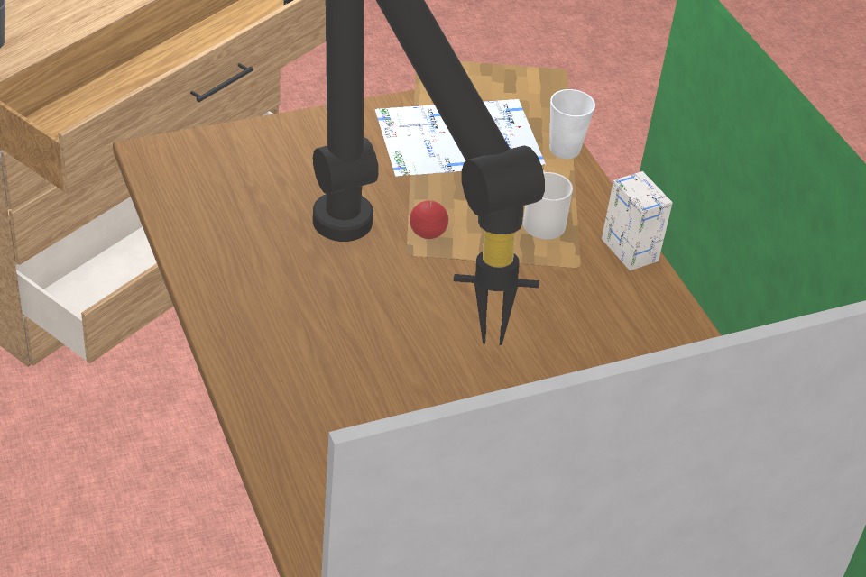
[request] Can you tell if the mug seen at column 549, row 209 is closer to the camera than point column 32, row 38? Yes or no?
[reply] yes
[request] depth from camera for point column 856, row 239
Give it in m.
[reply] about 2.89 m
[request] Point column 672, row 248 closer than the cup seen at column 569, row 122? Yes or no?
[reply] no
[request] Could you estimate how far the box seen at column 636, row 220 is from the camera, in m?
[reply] about 2.78 m
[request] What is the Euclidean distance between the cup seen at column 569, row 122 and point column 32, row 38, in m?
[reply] about 1.20 m
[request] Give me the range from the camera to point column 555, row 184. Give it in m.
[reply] about 2.90 m
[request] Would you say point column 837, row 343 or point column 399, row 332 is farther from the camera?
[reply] point column 399, row 332
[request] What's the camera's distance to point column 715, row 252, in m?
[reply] about 3.39 m
